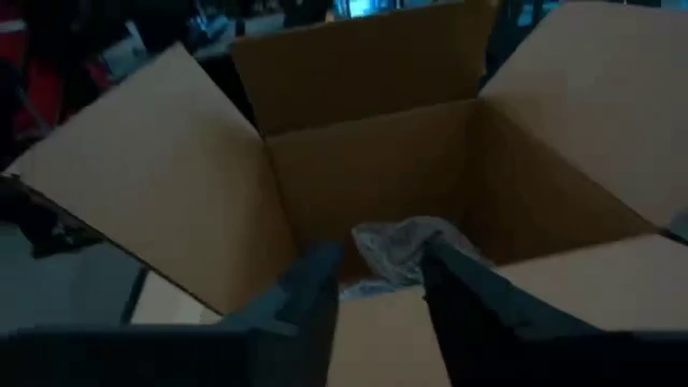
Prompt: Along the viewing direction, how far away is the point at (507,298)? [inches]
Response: 2.6 in

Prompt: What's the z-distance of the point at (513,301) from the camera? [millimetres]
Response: 66 mm

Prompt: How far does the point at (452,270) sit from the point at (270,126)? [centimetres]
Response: 32.3 cm

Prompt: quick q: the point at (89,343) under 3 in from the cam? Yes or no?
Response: yes

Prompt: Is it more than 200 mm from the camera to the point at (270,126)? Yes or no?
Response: yes

